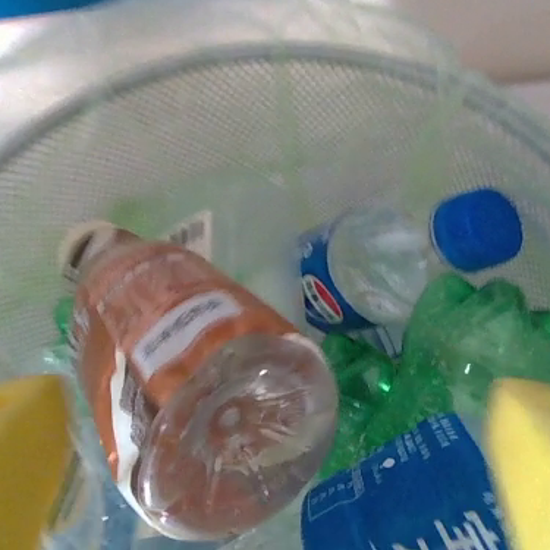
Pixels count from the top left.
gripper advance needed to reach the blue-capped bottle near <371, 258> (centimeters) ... 14
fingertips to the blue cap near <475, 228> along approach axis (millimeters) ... 113
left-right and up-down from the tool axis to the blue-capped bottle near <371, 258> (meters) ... right by 0.04; down by 0.06
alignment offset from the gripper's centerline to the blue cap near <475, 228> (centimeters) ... right by 7; down by 3
